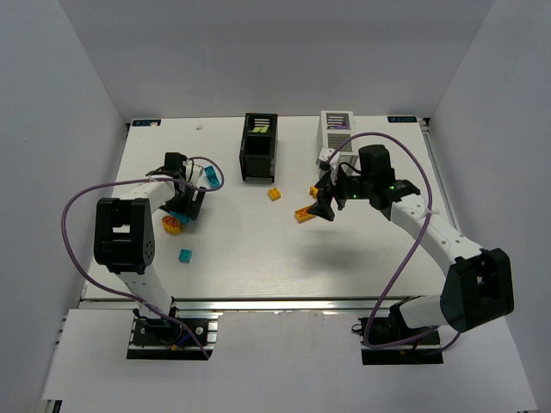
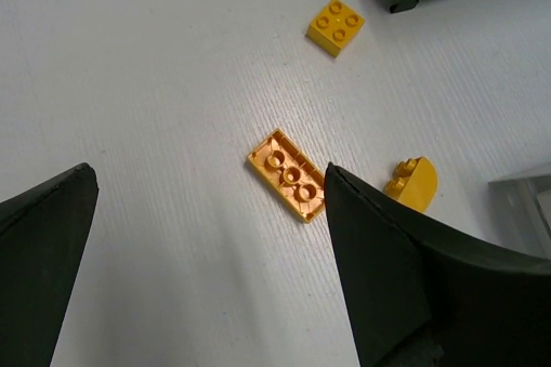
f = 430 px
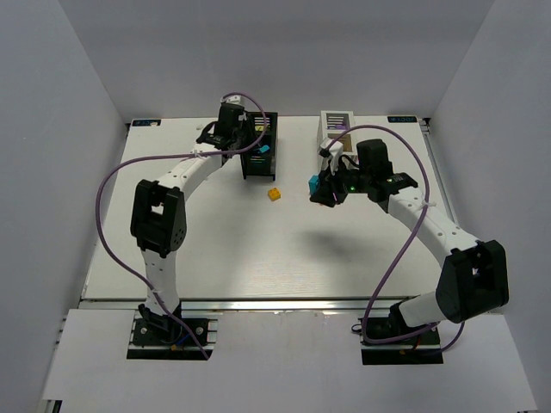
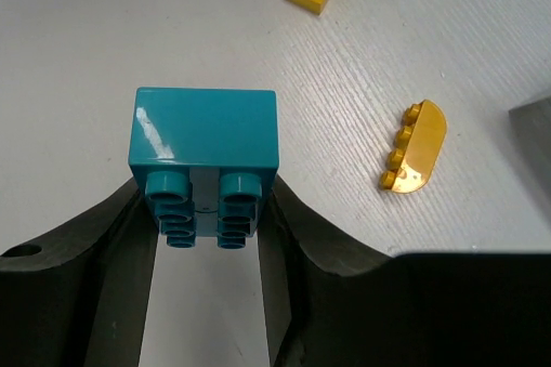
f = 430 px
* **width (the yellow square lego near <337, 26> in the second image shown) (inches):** 1.3
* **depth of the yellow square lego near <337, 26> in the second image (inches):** 12.8
